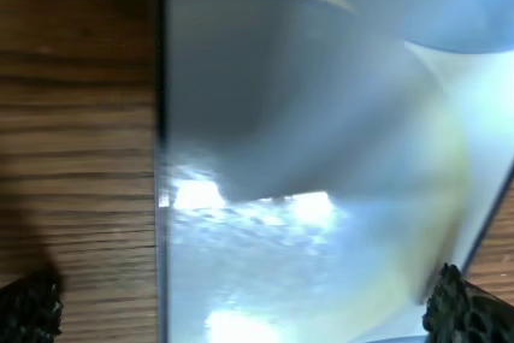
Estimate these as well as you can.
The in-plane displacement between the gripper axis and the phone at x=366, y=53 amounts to 1 inch to the right and 2 inches up.
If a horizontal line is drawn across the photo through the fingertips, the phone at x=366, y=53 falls above it.
